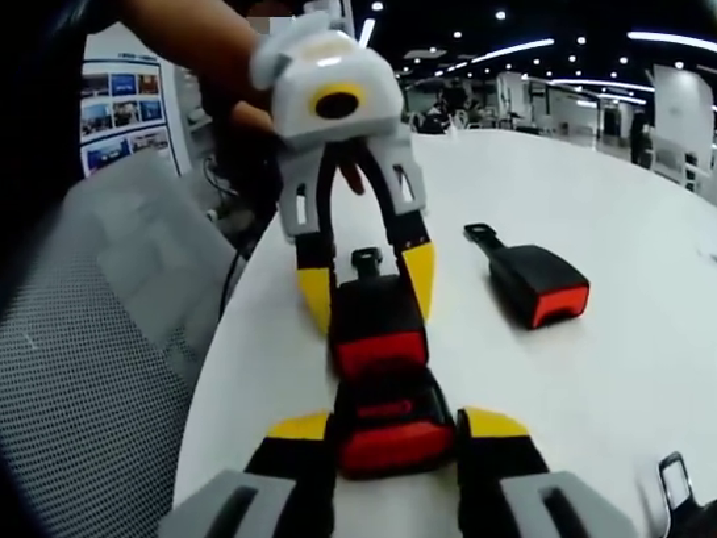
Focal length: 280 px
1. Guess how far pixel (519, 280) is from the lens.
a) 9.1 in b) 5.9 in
b
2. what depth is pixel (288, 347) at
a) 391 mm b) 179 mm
b
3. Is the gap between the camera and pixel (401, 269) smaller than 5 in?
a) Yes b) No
b
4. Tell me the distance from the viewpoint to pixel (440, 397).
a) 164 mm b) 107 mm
b
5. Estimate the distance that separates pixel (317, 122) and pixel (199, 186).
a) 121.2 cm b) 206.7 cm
b
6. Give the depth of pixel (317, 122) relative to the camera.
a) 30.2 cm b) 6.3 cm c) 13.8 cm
c
